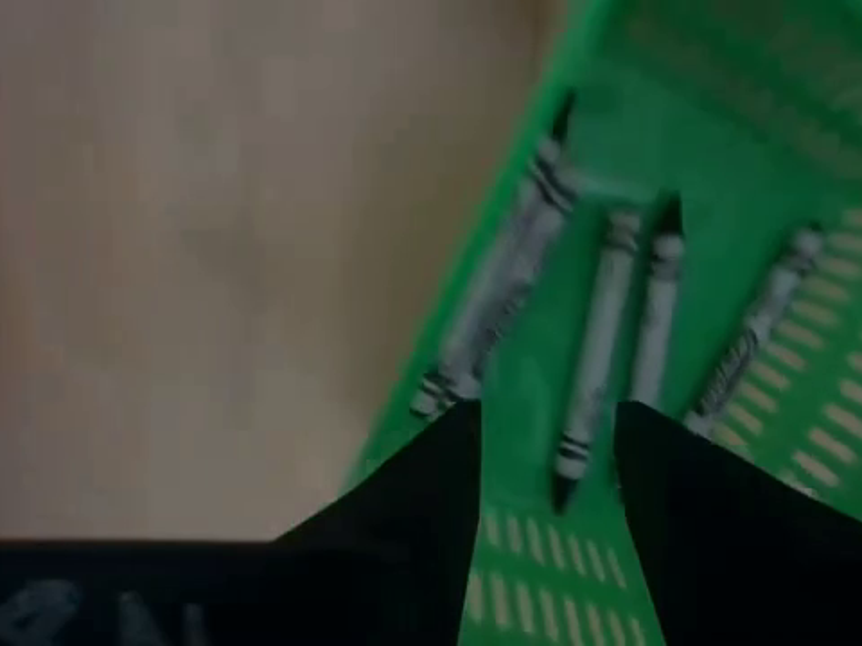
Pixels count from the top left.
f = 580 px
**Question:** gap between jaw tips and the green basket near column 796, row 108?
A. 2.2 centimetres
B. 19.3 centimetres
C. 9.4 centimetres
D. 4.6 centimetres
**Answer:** C

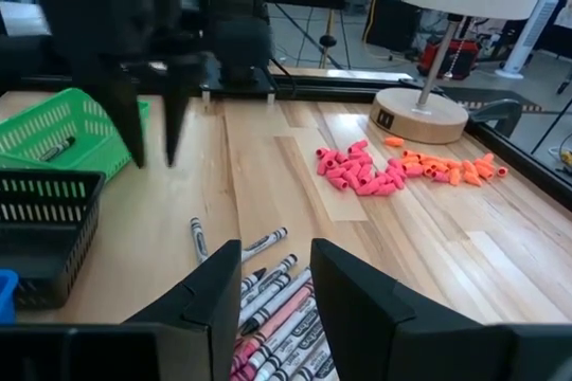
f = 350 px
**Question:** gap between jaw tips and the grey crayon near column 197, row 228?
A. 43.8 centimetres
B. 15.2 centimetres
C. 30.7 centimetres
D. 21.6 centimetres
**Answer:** D

